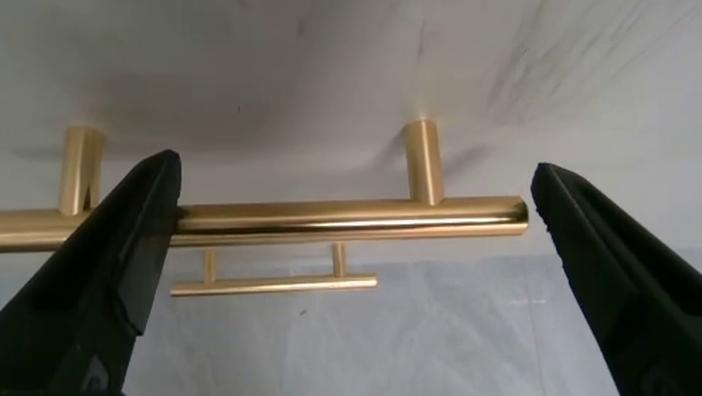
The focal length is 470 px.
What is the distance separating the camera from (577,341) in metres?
0.504

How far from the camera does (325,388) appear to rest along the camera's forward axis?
0.463 m

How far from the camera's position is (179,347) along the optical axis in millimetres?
456

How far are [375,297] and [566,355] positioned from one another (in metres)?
0.210

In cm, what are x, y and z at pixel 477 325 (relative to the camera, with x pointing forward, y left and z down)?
(49.3, -13.0, 13.3)

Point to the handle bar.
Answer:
(299, 222)

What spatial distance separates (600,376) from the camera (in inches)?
19.65

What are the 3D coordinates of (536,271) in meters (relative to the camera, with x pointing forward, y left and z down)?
(0.516, -0.201, 0.080)

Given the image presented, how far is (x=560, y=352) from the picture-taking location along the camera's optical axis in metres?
0.498

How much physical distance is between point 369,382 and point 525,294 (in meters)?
0.191

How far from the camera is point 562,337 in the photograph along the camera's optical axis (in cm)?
50.3

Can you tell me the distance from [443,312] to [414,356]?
2.11 inches

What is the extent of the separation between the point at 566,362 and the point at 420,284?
0.172m

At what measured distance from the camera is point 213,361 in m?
0.456

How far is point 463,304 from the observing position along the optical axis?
49.6cm
